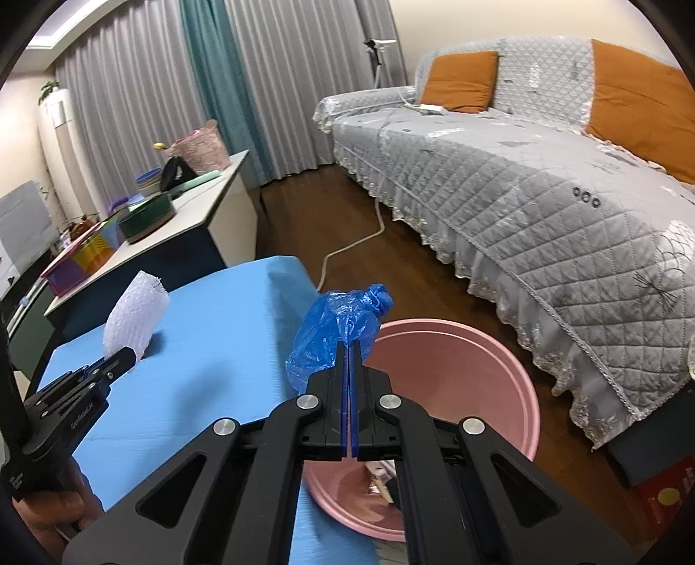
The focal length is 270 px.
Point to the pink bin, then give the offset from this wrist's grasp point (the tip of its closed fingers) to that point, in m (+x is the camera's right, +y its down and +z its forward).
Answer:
(500,382), offset (0.174, 0.075, 0.126)

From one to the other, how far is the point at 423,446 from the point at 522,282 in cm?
48.8

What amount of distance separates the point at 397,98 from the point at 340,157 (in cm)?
60.7

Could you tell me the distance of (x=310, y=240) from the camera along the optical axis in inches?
44.98

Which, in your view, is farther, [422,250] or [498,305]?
[422,250]

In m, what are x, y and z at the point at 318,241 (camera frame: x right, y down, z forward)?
(-0.121, -0.183, 1.112)

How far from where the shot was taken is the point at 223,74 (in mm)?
1392

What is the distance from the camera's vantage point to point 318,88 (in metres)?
1.724

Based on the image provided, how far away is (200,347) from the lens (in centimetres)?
30.4

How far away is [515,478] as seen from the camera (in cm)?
4.5

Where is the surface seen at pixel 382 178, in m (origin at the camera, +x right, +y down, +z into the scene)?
(0.136, -0.412, 0.971)

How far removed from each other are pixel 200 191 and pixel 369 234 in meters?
0.664

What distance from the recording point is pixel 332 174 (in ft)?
6.246

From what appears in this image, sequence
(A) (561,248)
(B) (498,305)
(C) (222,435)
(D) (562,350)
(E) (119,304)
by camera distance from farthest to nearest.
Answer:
(B) (498,305), (D) (562,350), (A) (561,248), (E) (119,304), (C) (222,435)

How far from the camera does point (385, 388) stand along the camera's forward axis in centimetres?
8.9

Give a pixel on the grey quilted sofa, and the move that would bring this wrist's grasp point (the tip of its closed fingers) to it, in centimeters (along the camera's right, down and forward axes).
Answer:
(521,182), offset (28.7, -20.6, 21.9)

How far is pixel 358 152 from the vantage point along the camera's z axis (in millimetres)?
1141

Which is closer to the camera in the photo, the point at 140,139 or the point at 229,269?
the point at 229,269

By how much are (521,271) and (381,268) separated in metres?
0.504
